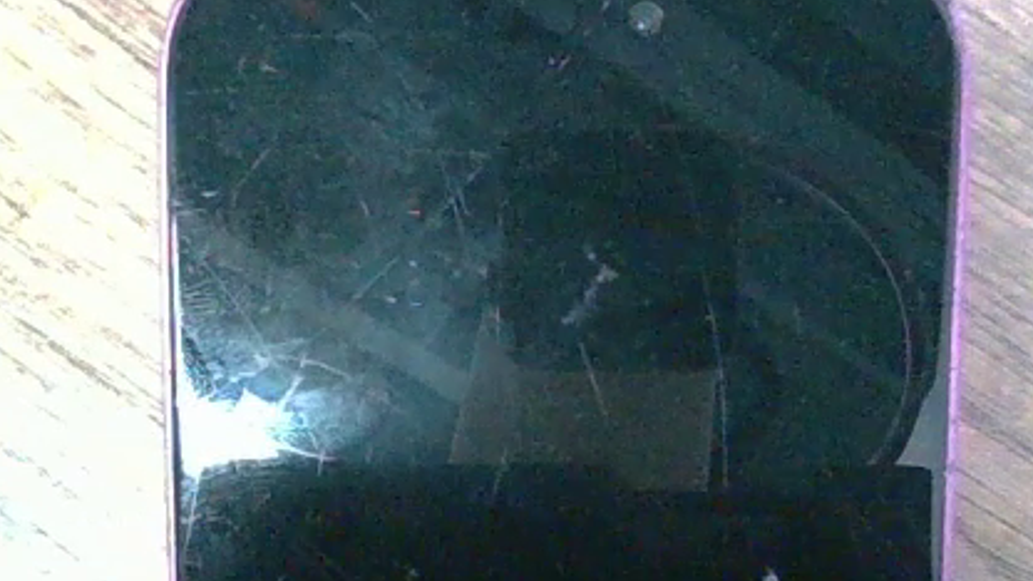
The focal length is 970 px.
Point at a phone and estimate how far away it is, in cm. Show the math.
Pixel: (562, 234)
Edge pixels: (172, 428), (952, 428)
Size in pixels = 952 − 172 = 780 px
Actual size ≈ 7.1 cm
Distance from the camera = focal length × actual size / size in pixels = 970 × 7.1 / 780 = 8.8 cm
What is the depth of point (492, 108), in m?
0.087
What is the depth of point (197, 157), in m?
0.087
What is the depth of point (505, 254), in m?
0.088
